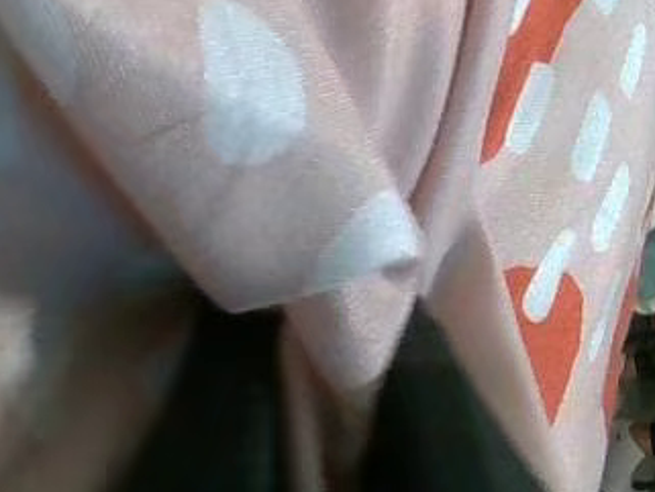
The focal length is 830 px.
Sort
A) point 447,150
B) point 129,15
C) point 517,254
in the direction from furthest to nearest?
point 517,254 > point 447,150 > point 129,15

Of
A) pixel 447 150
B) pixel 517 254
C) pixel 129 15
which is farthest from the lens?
pixel 517 254

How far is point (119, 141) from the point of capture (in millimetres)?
67

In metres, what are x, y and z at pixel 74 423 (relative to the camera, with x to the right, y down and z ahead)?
(-0.024, 0.017, 0.079)

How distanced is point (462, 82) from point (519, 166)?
0.097ft

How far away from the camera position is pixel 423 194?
0.335 feet

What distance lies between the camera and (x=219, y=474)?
0.069 metres

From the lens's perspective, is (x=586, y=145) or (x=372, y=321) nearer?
(x=372, y=321)

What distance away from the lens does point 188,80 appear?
0.212 ft

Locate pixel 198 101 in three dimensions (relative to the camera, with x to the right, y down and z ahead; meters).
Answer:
(-0.010, -0.012, 0.065)

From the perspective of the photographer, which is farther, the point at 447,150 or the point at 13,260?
the point at 447,150

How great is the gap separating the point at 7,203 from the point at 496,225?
7.6 cm

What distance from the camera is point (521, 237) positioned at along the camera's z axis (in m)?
0.132

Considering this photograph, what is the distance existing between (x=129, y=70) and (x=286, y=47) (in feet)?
0.048

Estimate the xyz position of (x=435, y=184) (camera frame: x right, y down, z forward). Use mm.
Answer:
(13, -7, 103)

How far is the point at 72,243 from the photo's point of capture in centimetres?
7.4

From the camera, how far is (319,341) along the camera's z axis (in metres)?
0.076

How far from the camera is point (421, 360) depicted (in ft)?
0.251

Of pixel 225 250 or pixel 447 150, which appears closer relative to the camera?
pixel 225 250

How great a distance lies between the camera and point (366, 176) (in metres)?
0.073

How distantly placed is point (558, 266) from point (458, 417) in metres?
0.076
